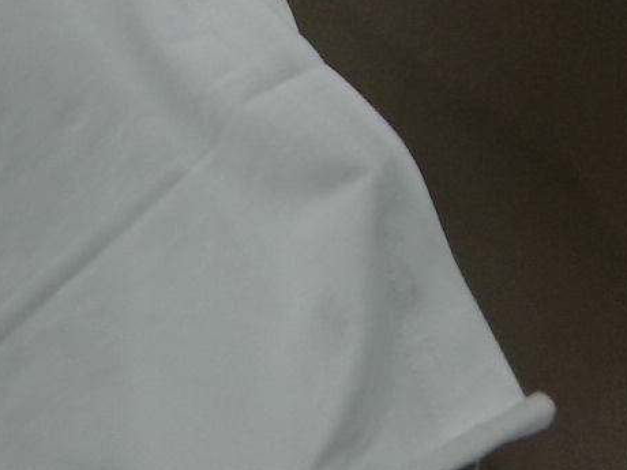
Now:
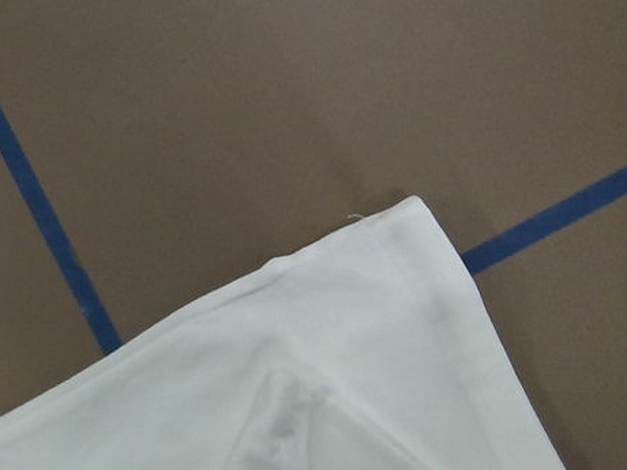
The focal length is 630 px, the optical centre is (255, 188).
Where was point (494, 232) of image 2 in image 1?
out of view
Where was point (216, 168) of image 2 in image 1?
out of view
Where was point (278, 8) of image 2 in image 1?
out of view
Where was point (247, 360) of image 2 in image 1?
out of view
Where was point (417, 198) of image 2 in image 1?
out of view
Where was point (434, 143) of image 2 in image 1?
out of view
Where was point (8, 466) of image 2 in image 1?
out of view
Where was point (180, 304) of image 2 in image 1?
out of view
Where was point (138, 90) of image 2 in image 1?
out of view
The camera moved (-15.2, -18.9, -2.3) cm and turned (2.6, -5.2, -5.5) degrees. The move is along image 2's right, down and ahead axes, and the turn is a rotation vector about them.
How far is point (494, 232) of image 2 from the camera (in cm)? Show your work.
In image 1: out of view, so can't triangulate
Estimated depth ≈ 25.9 cm
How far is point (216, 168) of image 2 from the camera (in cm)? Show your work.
In image 1: out of view, so can't triangulate
Estimated depth ≈ 27.7 cm
